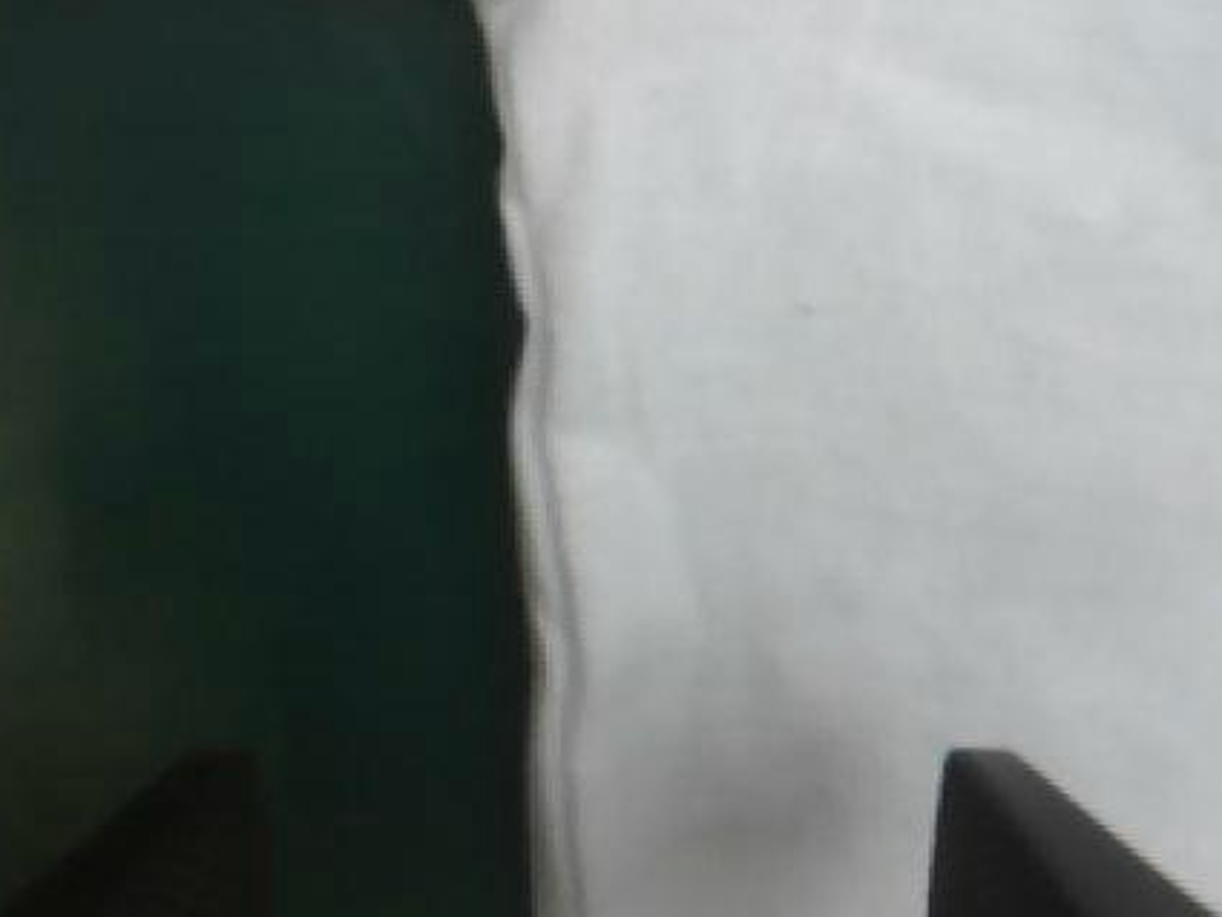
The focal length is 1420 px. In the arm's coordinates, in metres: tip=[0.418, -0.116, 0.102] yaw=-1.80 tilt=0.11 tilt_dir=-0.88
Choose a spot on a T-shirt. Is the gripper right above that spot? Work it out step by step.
T-shirt: pixel (1022, 240)
Where the gripper would land: (594, 718)
Error right in the image ≈ 0.042 m
Error up in the image ≈ 0.047 m
Image right, in the arm's axes = (cos(yaw), sin(yaw)) = (cos(-1.80), sin(-1.80)) = (-0.227, -0.974)
Image up, in the arm's axes = (-sin(yaw), cos(yaw)) = (0.974, -0.227)
Move = error right · image right + error up · image up = 0.042 · (-0.227, -0.974) + 0.047 · (0.974, -0.227) = (0.036, -0.052) m
Target = tip + move = (0.418, -0.116) + (0.036, -0.052) = (0.454, -0.168) m
Distance to move = √(0.036² + (-0.052)²) = 0.063 m
Lined up (within 0.02 m)? 0.063 ≥ 0.02, so no
